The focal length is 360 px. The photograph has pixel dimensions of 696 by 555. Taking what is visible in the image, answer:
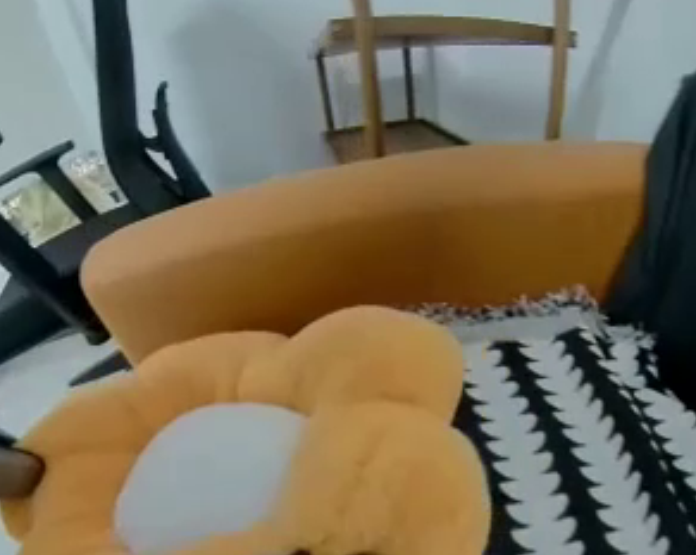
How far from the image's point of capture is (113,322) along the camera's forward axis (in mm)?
316

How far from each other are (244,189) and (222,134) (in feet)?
2.764

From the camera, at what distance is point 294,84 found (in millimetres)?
983

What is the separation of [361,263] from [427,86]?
862 millimetres

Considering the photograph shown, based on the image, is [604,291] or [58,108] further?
[58,108]

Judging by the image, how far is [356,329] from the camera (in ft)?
0.600

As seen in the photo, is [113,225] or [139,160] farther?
[113,225]

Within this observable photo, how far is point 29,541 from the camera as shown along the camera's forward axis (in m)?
0.114

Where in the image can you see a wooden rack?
[435, 32]

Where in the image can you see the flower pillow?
[258,460]

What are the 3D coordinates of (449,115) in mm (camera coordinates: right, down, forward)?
(253, -418, 923)

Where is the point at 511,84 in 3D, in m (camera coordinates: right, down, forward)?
(0.312, -0.388, 0.680)

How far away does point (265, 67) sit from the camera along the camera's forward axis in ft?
3.141

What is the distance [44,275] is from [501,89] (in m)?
0.872

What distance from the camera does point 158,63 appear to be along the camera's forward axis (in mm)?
922

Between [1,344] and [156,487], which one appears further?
[1,344]

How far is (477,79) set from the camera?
785 millimetres

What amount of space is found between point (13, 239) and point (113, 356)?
550 mm

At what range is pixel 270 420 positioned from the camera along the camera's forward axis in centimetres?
17.6
